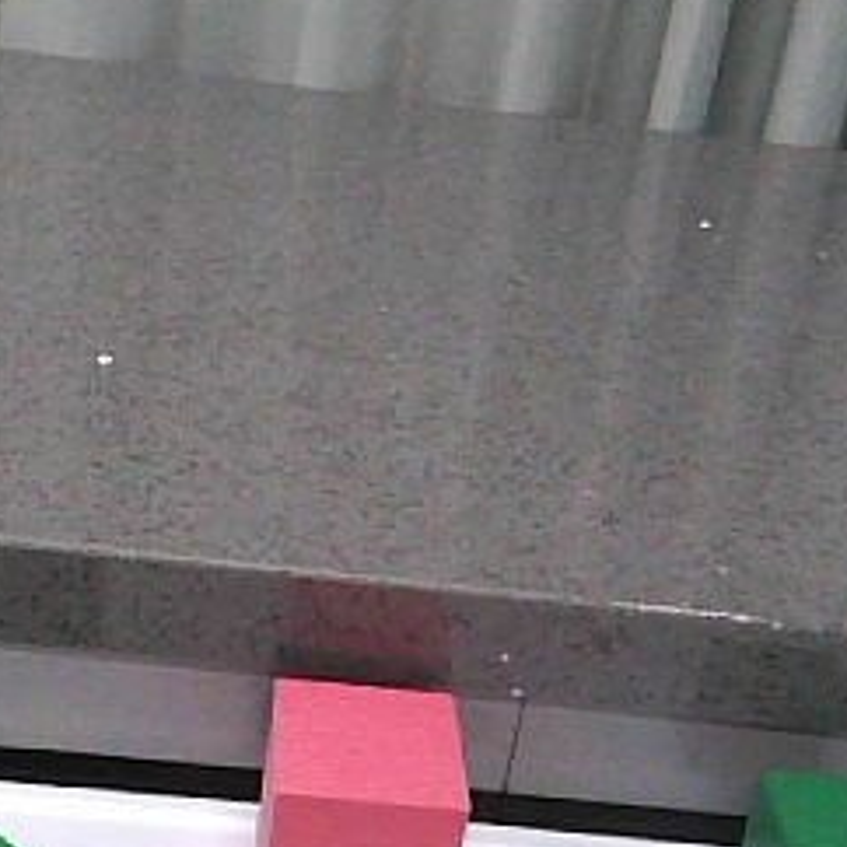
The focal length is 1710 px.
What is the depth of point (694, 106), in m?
1.14
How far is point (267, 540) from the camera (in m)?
0.57
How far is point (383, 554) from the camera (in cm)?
57.0
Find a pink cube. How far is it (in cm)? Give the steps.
Position in the image: (362, 827)
Edge pixels: (264, 811), (462, 831)
Apparent size = √((462 - 264)² + (831 - 811)²) = 199 px
Real size ≈ 5.9 cm
Distance from the camera = focal length × real size / apparent size = 1710 × 5.9 / 199 = 50.7 cm
